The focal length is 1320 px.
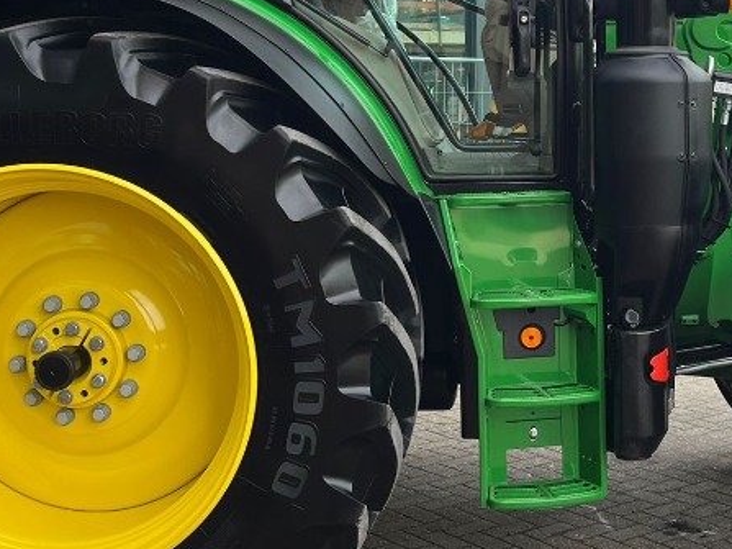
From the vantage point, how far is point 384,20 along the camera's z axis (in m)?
3.28

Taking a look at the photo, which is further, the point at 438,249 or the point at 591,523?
the point at 591,523

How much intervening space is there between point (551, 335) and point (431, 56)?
753 millimetres

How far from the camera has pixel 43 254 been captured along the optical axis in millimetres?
3293

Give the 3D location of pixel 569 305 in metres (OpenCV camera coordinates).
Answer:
(0.48, 0.07, 3.14)

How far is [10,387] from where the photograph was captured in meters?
3.33

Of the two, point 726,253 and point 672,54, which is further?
point 726,253

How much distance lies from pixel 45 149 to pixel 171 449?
762 millimetres

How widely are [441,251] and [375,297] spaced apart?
31 centimetres

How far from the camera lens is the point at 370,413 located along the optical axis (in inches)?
116

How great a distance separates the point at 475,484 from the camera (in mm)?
4673

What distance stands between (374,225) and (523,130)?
499mm

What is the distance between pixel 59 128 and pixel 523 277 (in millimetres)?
1133

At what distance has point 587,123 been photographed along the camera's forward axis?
328 cm

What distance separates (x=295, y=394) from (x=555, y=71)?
1.03m

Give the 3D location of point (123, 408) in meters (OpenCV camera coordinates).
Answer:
(-0.56, 0.31, 3.24)

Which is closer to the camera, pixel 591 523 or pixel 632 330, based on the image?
pixel 632 330

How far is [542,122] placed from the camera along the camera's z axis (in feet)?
10.8

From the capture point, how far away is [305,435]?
2982 mm

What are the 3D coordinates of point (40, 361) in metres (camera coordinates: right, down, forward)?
(-0.75, 0.19, 3.21)

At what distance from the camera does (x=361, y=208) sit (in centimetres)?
308
